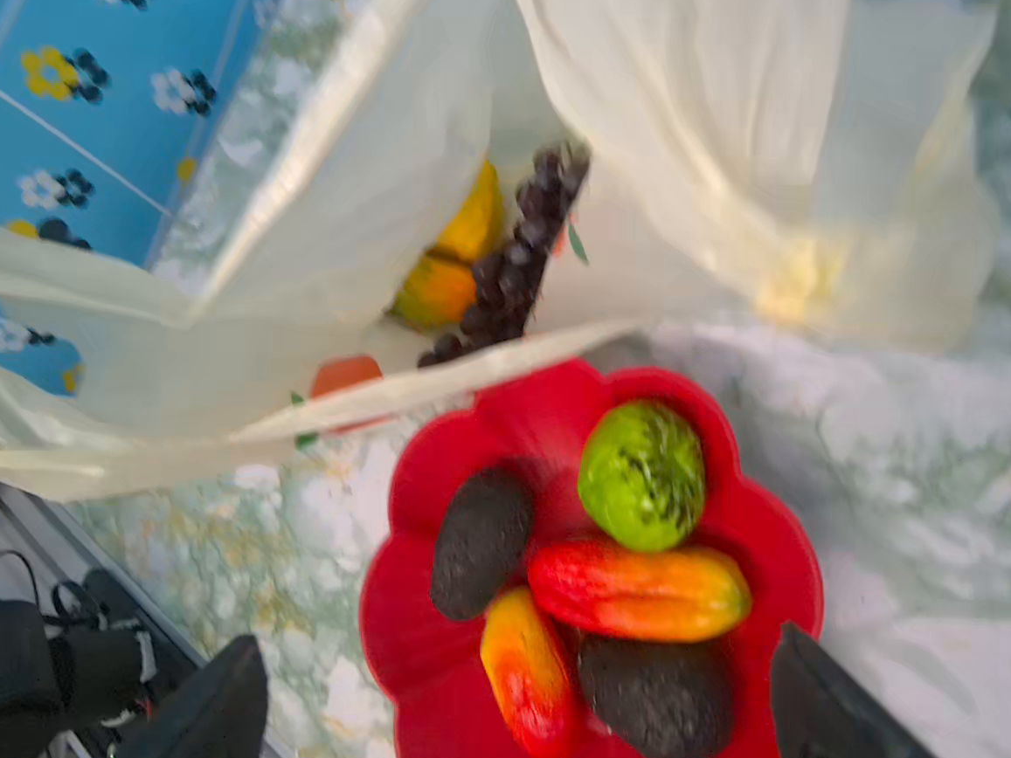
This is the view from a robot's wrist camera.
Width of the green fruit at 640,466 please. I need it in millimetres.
63

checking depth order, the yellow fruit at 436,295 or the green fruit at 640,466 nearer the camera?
green fruit

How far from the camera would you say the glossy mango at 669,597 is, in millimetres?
294

